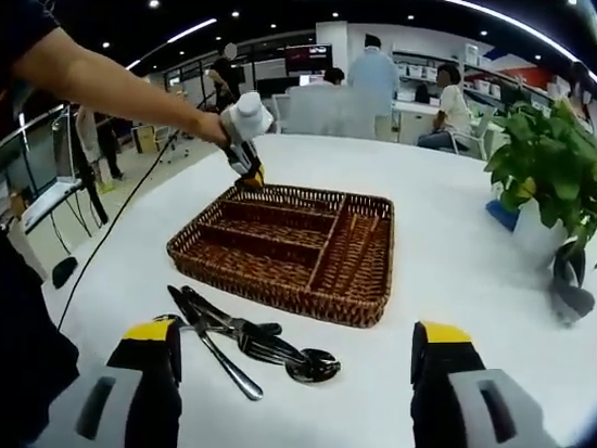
The depth of the point at [390, 205] is 16 inches.
The range from the camera to the point at [451, 222] is 17 inches.
Looking at the point at [157, 271] and the point at [449, 210], what sits nearer the lens is the point at [157, 271].
